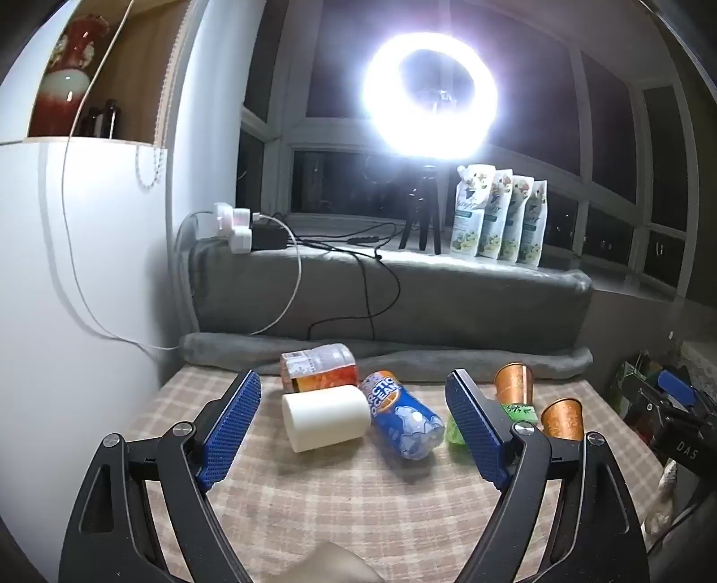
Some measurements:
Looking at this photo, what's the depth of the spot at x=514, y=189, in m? The spot at x=514, y=189 sits about 0.575 meters away.
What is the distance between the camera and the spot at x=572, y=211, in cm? 112.2 centimeters from the camera.
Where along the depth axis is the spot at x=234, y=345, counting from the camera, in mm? That's 434 millimeters.
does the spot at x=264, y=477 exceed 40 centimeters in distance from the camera No
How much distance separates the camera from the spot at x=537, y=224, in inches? It's roughly 22.4 inches from the lens.
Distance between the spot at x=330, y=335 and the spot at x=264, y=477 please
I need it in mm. approx 273 millimeters
